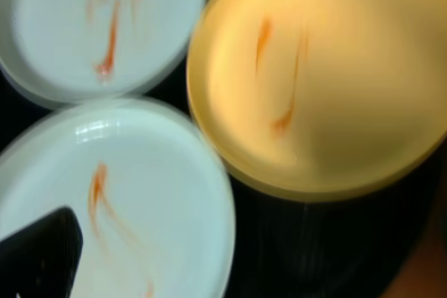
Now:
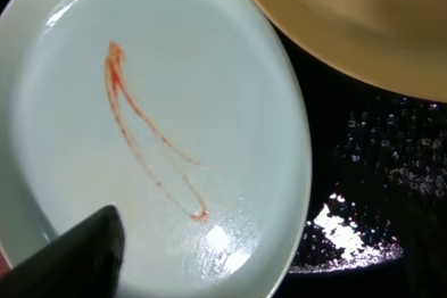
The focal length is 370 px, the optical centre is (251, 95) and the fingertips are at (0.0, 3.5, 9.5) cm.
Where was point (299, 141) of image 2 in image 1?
[226, 238]
